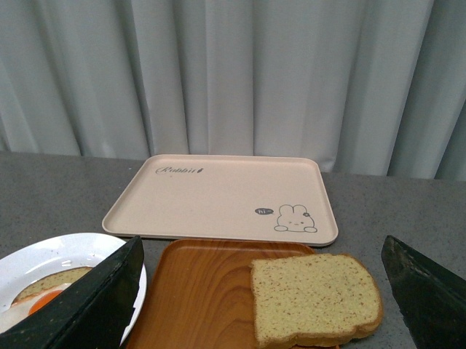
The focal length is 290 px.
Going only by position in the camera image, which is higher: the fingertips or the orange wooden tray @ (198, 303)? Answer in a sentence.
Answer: The fingertips are higher in the camera image.
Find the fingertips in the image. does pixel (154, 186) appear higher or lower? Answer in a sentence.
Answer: In the image, pixel (154, 186) appears higher than the fingertips.
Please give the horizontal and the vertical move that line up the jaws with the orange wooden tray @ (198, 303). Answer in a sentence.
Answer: Jog 0.052 meters left and 0.243 meters down.
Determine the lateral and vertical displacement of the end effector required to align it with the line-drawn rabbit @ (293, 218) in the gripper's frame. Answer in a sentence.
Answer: Aligning the claw with the line-drawn rabbit @ (293, 218) in the gripper's frame takes 0.093 meters right and 0.237 meters down.
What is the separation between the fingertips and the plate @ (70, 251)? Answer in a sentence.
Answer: The fingertips are 0.402 meters from the plate @ (70, 251).
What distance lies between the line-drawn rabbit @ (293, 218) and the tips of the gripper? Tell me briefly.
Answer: 0.406 meters away.
